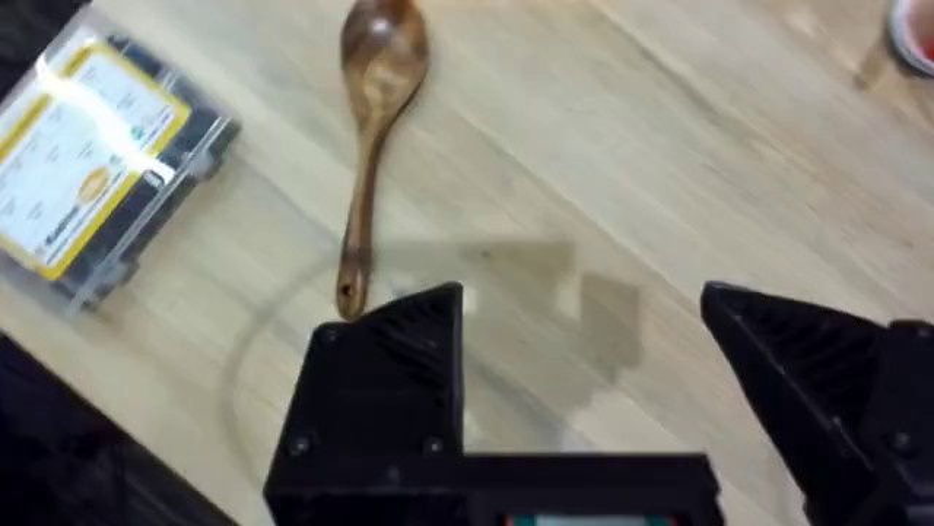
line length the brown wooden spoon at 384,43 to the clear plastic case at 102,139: 21.9 centimetres
